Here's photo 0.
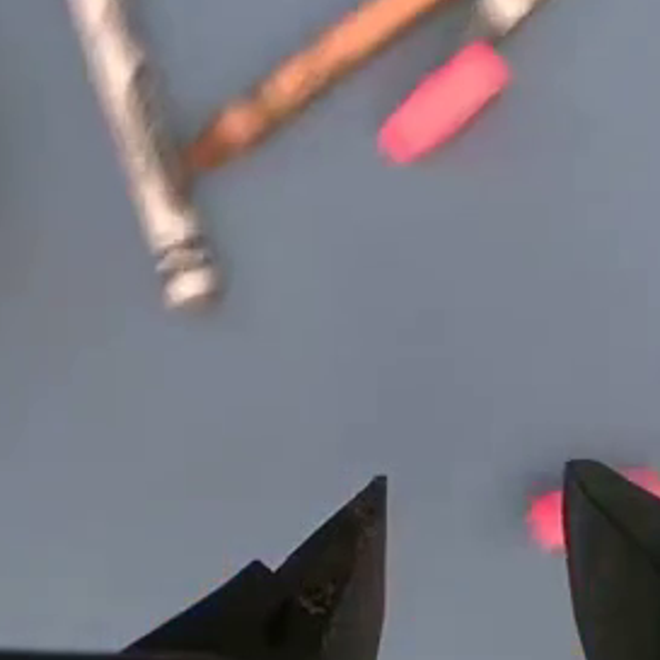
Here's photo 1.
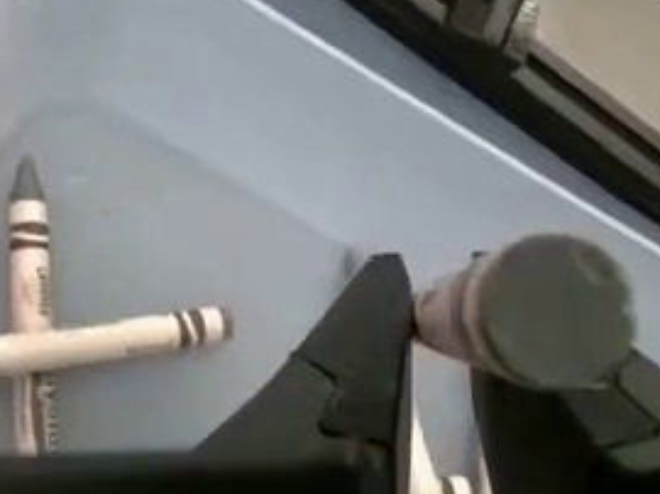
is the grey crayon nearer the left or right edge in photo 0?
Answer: left
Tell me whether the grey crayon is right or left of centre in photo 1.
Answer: right
